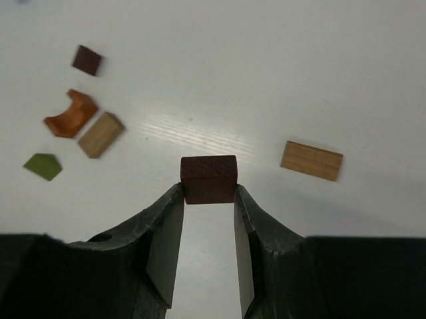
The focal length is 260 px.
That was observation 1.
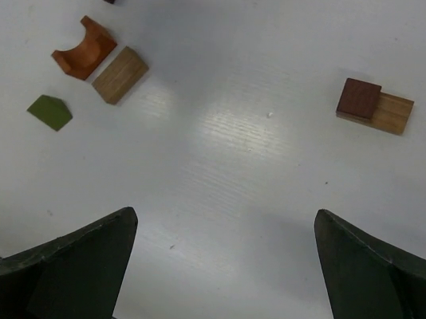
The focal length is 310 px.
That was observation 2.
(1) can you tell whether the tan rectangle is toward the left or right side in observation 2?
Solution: Left
